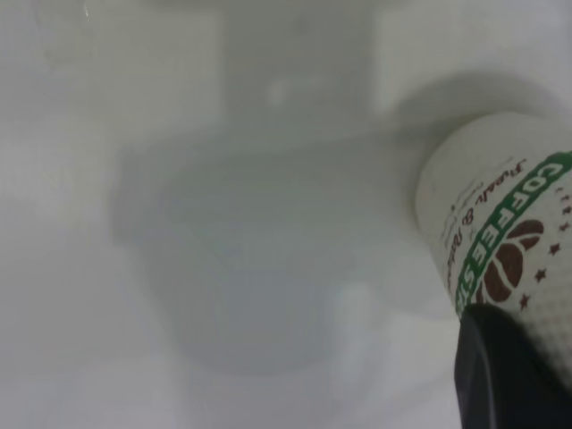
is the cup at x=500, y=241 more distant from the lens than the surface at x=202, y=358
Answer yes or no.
No
